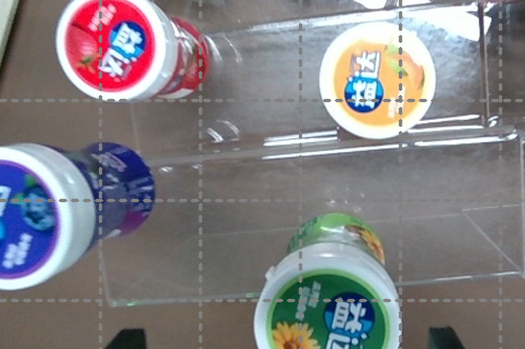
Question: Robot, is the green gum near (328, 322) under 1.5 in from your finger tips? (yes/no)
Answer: Yes

